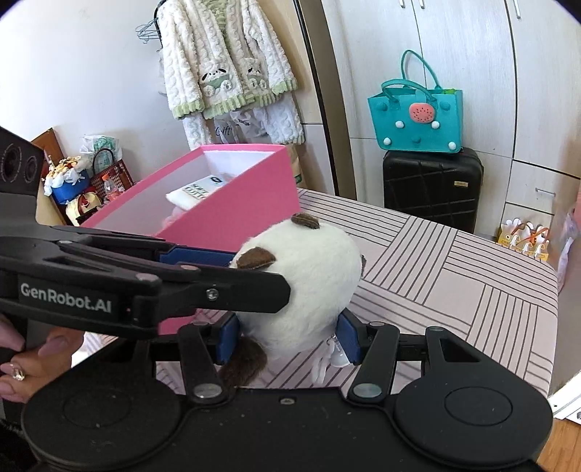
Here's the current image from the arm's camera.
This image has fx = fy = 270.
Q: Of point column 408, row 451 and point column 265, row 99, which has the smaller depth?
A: Point column 408, row 451.
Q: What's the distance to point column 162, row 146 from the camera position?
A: 1350 mm.
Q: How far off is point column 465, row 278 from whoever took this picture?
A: 235 mm.
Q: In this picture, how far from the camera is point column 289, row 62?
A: 1014 mm.
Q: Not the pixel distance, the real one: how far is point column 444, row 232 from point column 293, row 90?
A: 991 mm.
